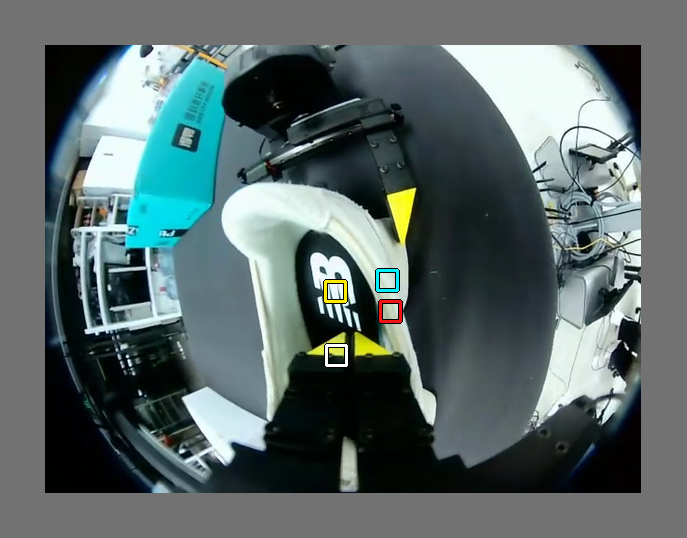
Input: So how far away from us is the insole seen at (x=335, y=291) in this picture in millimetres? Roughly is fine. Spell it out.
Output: One hundred twenty-nine millimetres
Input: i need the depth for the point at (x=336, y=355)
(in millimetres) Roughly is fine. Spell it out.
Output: Ninety millimetres
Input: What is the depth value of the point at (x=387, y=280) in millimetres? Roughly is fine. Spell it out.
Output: Ninety-three millimetres
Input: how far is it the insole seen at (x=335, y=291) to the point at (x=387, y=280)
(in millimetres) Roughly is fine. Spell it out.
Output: Forty-six millimetres
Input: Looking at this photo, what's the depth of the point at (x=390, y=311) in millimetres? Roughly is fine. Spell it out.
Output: Ninety-two millimetres
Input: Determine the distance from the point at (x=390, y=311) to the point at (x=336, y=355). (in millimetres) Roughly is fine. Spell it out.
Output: Thirty-four millimetres
